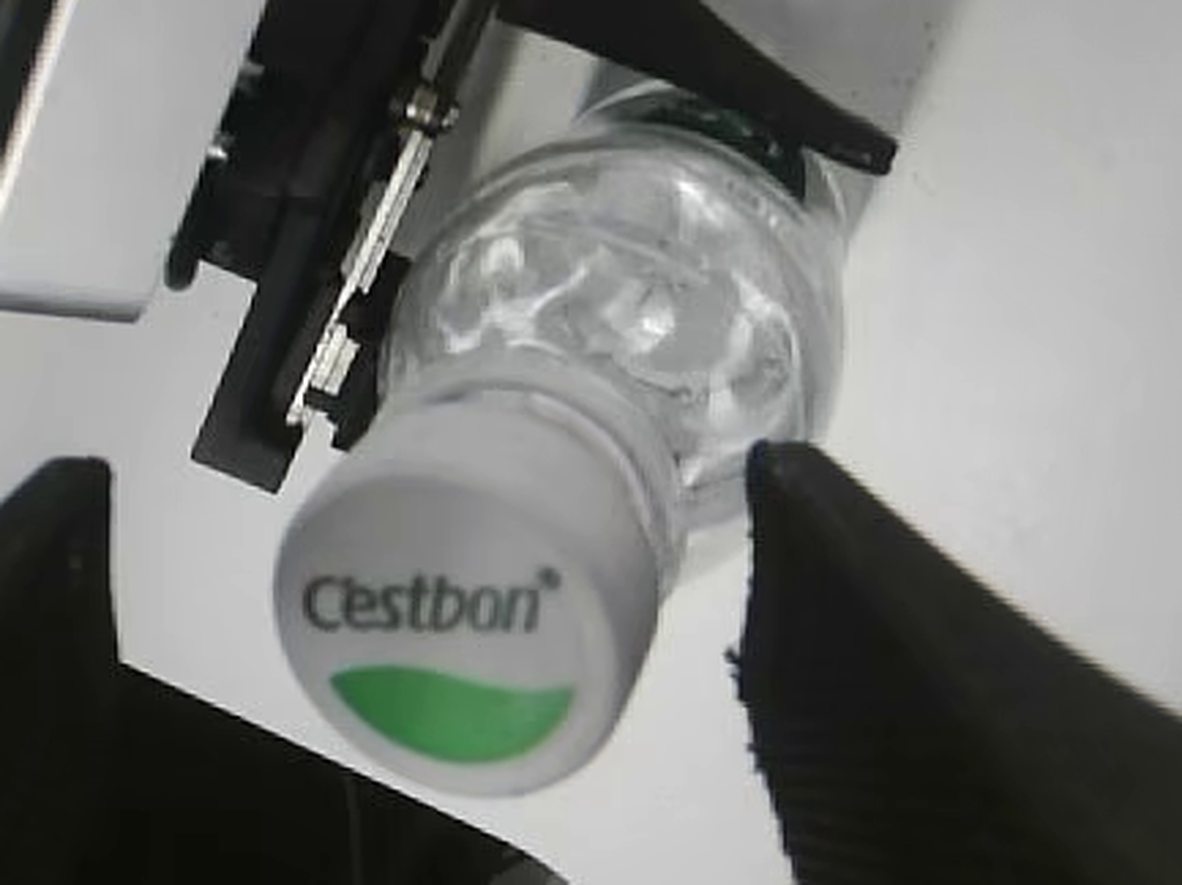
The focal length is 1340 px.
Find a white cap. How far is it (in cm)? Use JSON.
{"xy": [465, 588], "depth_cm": 10.7}
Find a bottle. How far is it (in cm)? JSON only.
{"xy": [621, 315], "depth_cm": 14.7}
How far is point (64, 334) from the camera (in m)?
0.330
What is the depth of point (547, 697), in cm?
10.7
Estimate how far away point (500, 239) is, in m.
0.156
